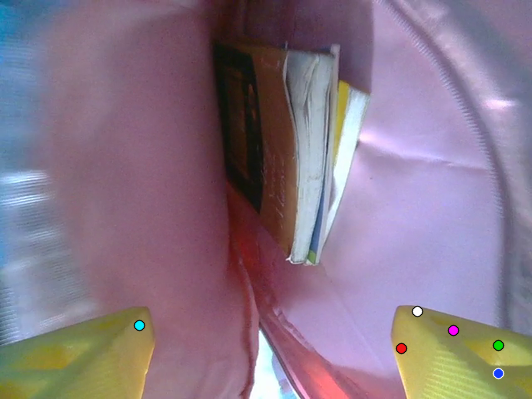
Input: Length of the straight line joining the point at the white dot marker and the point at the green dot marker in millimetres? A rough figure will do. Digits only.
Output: 18
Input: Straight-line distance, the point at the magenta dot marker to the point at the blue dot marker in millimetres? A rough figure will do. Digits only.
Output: 17
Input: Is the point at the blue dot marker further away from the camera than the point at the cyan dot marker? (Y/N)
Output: N.
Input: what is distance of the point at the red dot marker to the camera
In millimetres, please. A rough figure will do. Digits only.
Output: 88
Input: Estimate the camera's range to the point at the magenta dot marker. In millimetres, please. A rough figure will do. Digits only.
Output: 73
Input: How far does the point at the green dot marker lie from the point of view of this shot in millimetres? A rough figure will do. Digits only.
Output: 70
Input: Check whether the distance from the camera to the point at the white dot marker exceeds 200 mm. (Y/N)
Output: N.
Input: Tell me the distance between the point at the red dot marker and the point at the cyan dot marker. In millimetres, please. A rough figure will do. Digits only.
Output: 70
